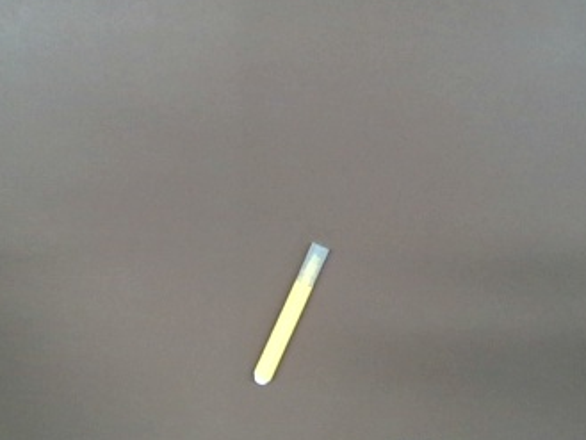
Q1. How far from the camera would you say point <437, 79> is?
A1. The camera is 56.3 cm from point <437, 79>.

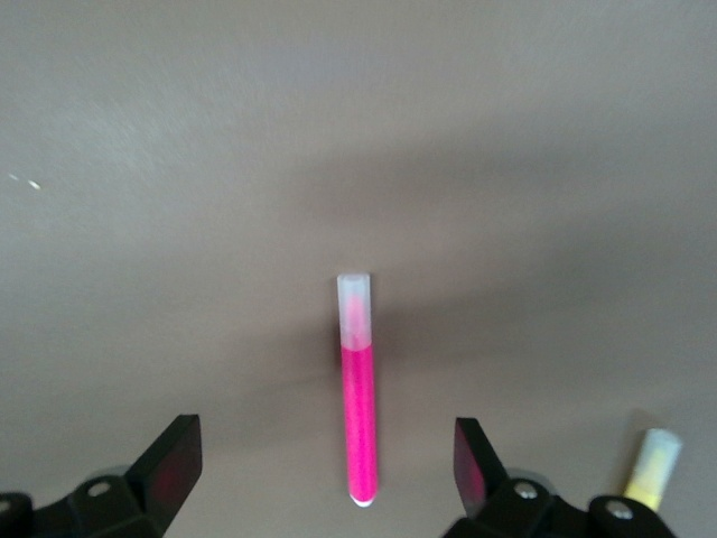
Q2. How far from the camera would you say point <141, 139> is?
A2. The camera is 19.2 cm from point <141, 139>.

